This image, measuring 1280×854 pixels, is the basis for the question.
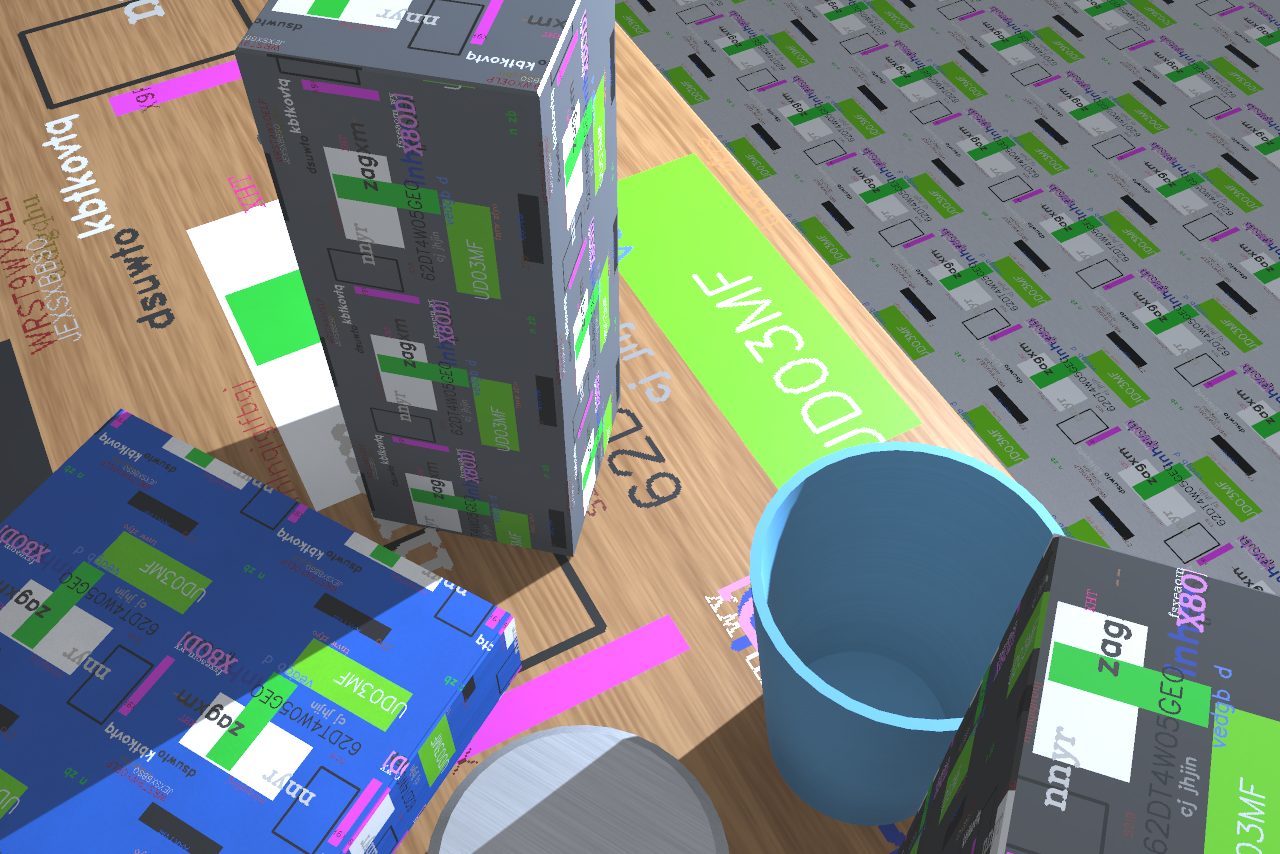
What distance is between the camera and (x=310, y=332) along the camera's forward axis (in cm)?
51.3

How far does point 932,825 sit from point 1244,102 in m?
1.993

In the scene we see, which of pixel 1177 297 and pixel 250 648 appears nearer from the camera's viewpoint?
pixel 250 648

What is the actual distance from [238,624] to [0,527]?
9.1cm

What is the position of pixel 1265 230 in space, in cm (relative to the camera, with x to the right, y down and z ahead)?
(87.9, -27.6, 178.9)

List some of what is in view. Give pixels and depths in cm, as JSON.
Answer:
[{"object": "box", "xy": [455, 244], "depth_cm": 33.5}]

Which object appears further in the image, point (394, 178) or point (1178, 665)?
point (394, 178)

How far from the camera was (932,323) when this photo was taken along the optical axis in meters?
1.682

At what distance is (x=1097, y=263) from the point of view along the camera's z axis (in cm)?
174.9

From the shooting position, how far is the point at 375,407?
15.86 inches

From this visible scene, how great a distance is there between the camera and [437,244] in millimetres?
336

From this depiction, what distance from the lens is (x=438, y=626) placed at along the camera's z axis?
393 millimetres

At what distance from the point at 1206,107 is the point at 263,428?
1.848 metres

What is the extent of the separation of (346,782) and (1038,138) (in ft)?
5.802

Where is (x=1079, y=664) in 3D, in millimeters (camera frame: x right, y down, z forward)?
(65, 35, 188)

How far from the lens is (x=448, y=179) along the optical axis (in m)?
0.316

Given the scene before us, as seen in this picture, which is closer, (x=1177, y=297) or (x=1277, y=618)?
(x=1277, y=618)

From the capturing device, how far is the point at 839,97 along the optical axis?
196.2 cm
